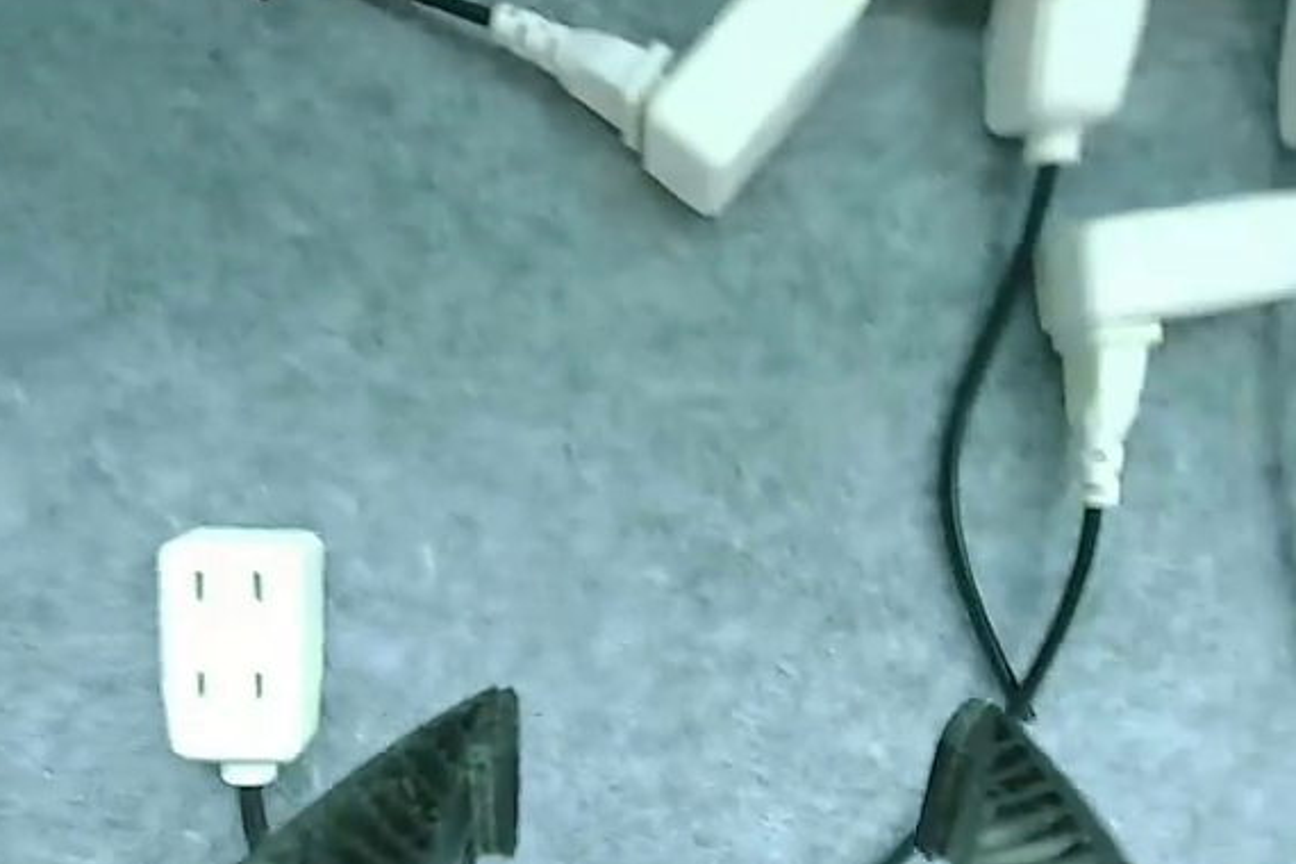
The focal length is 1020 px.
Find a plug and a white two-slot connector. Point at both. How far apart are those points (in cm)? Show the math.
Plug: pixel (1060, 46), depth: about 19.4 cm
White two-slot connector: pixel (242, 592), depth: about 20.8 cm
Offset in the image plane: about 19.0 cm
Depth offset = 20.8 - 19.4 = 1.4 cm
Total distance = sqrt(offset in the image plane^2 + depth offset^2) = sqrt(19.0^2 + 1.4^2) = 19.1 cm
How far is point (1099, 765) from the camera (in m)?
0.233
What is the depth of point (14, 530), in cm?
23.0
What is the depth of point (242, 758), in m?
0.216
